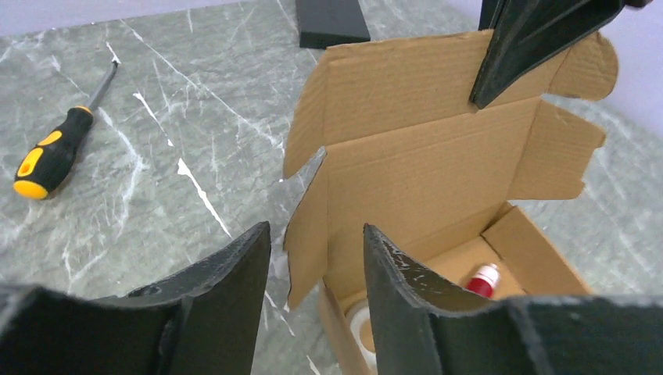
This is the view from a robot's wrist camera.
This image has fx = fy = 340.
If the image were rotated 90 degrees clockwise, would the red-capped marker at (482, 284) be above or below the tape roll at (357, 316)?
1. above 2. below
2
Would a gripper entering from the left border of the photo reach the red-capped marker at (482, 284) sooner than one entering from the right border?
1. yes 2. no
2
